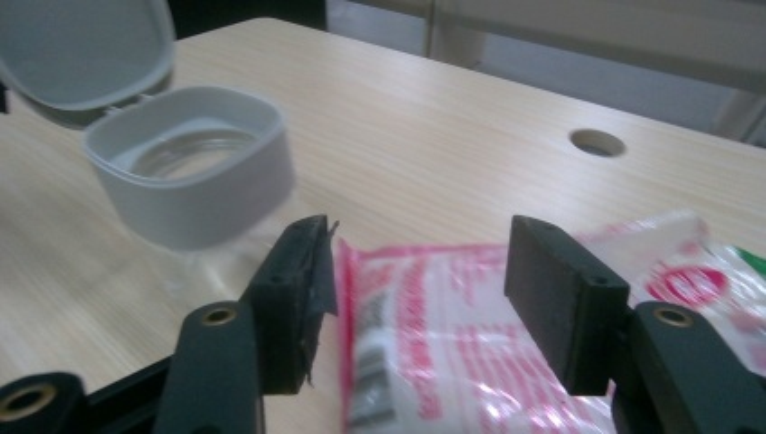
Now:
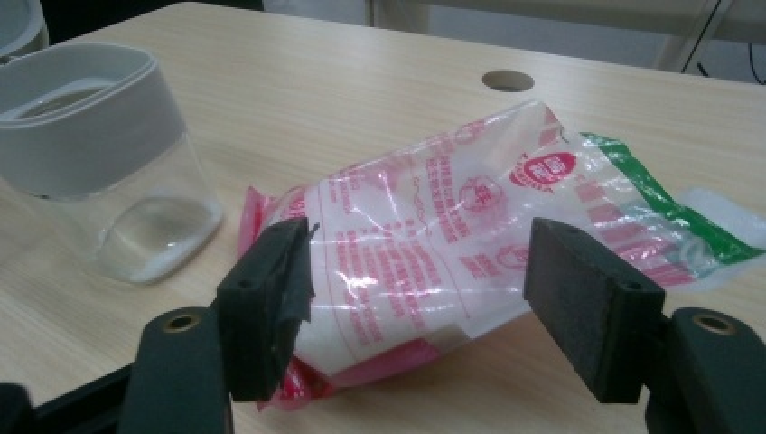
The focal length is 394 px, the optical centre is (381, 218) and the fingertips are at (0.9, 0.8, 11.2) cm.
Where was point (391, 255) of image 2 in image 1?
[520, 366]
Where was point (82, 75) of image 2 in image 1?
[202, 114]
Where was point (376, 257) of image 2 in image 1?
[505, 366]
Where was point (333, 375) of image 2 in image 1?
out of view
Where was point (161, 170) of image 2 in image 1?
[268, 224]
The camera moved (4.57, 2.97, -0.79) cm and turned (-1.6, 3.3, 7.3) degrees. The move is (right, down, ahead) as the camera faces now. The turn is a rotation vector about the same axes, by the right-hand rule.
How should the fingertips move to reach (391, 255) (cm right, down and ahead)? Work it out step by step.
Match in image 1: (520, 366)
Lens distortion: small
With the camera's turn undone = (520, 366) rotated by (1.6, -3.3, -7.3) degrees = (510, 334)
Disparity in x = 510 − 391 = 119 px
Pixels from centre = 510 − 381 = 129 px
Depth = (focal length × move right − pixels from centre × move ahead) / disparity = (394 × 4.57 − 129 × (-0.79)) / 119 = (1800.58 − (-101.91)) / 119 = 1902.49 / 119 = 16.0 cm
Right of the camera = (x − centre x) × depth / focal length = (391 − 381) × 16.0 / 394 = 0.4 cm
Down from the camera = (y − centre y) × depth / focal length = (255 − 218) × 16.0 / 394 = 1.5 cm
From the fingertips = (right, down, depth) − fingertips = (0.4, 1.5, 16.0) − (0.9, 0.8, 11.2) = (-0.5, 0.7, 4.8) cm
Between the fingers? no
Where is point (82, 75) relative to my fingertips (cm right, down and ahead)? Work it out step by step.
Match in image 1: (202, 114)
Lens distortion: small
With the camera's turn undone = (202, 114) rotated by (1.6, -3.3, -7.3) degrees = (159, 125)
Disparity in x = 159 − 82 = 77 px
Pixels from centre = 159 − 381 = -222 px
Depth = (focal length × move right − pixels from centre × move ahead) / disparity = (394 × 4.57 − (-222) × (-0.79)) / 77 = (1800.58 − 175.38) / 77 = 1625.2 / 77 = 21.1 cm
Right of the camera ≈ -16.3 cm
Down from the camera ≈ -7.8 cm
From the fingertips = (right, down, depth) − fingertips = (-16.3, -7.8, 21.1) − (0.9, 0.8, 11.2) = (-17.2, -8.6, 9.9) cm
Between the fingers? no
